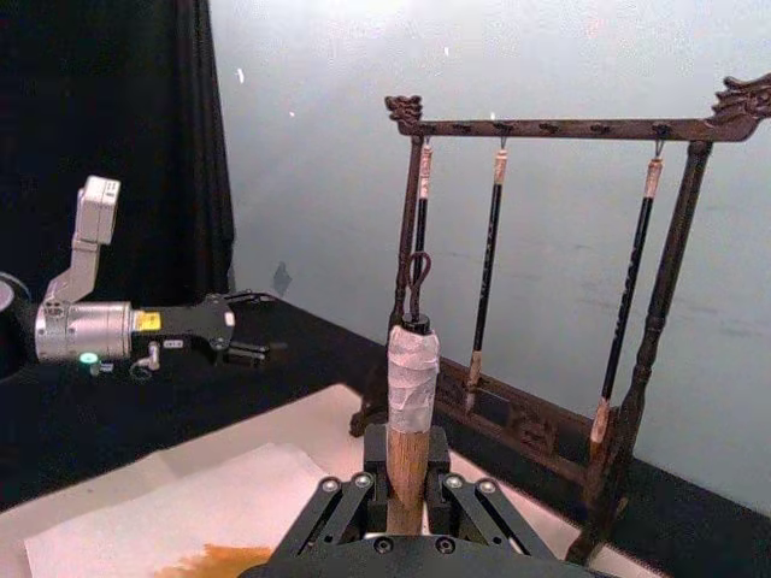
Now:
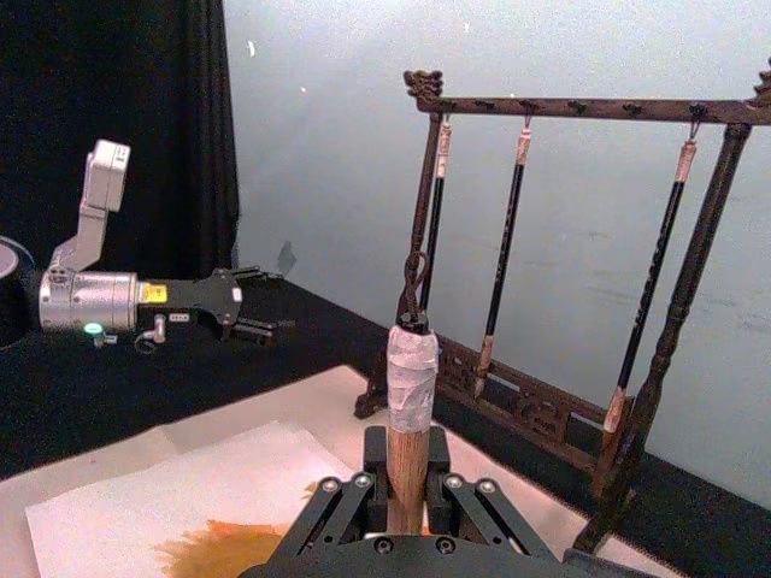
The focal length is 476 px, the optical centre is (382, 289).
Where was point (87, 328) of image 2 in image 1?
[82, 358]
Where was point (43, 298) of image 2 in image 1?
[39, 330]
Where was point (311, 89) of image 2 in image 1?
[299, 114]
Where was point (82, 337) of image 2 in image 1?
[78, 367]
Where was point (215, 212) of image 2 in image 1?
[208, 237]
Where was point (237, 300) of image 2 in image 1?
[230, 324]
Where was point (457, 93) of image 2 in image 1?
[437, 115]
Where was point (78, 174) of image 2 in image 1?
[71, 208]
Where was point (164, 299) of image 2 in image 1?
[158, 326]
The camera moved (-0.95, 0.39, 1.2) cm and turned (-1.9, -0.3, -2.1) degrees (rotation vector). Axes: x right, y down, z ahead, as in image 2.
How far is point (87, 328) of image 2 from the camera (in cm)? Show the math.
In image 1: (82, 358)
Lens distortion: small
Without the rotation = (82, 358) rotated by (1.9, 0.3, 2.1) degrees = (85, 331)
Parallax in y = 331 - 328 = 3 px, too small to triangulate
Estimated depth ≈ 42.6 cm
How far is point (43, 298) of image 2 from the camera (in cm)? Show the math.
In image 1: (39, 330)
Lens distortion: small
Without the rotation = (39, 330) rotated by (1.9, 0.3, 2.1) degrees = (42, 302)
Parallax in y = 302 - 298 = 4 px, too small to triangulate
Estimated depth ≈ 40.5 cm
